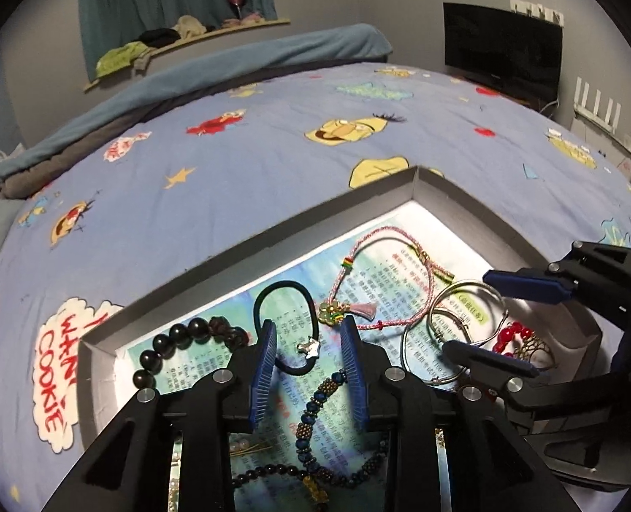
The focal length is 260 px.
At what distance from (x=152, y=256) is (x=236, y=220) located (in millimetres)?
90

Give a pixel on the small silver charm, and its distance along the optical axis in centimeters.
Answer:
[310, 347], 14.0 centimeters

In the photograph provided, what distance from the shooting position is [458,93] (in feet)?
1.550

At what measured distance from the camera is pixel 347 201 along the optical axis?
178 mm

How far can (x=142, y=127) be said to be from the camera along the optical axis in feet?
1.908

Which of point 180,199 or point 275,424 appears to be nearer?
point 275,424

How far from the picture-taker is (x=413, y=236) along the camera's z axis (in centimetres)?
18.3

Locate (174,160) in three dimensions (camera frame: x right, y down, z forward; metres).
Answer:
(-0.225, -0.155, 0.355)

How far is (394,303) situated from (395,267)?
27 mm

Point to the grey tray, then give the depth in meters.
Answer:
[292,219], 0.165 meters

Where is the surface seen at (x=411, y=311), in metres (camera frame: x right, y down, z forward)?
(0.058, 0.033, 0.148)

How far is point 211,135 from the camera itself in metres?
0.403

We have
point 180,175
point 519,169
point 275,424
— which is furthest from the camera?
point 180,175

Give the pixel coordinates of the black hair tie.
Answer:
(284, 321)

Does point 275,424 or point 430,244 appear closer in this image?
point 275,424

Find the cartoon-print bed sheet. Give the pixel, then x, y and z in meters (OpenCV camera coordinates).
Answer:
(247, 152), at (-0.093, -0.142, 0.327)

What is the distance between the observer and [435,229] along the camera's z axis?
18.5 centimetres

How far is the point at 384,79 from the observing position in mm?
559

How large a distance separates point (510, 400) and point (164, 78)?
1.027 meters

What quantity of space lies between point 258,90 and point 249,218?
22.82 inches

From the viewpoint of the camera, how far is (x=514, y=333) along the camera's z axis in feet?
0.391
